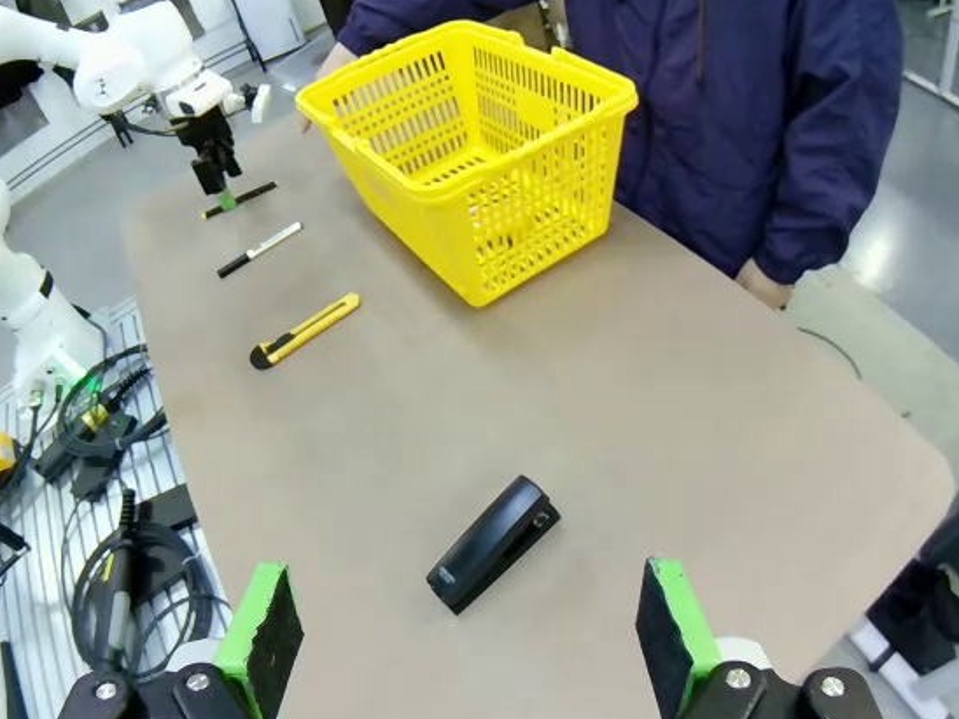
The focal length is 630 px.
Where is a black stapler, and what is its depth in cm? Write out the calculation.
Pixel: (522, 515)
Edge pixels: (440, 596), (543, 492)
Span in the image = sqrt((543 - 440)^2 + (596 - 492)^2) = 146 px
Physical span ≈ 11.3 cm
Distance from the camera = focal length * physical span / span in the image = 630 * 11.3 / 146 = 48.8 cm
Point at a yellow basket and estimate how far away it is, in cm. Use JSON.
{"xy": [476, 139], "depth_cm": 85.8}
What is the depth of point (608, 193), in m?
0.652
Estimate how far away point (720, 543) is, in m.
0.470
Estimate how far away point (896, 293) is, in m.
1.650
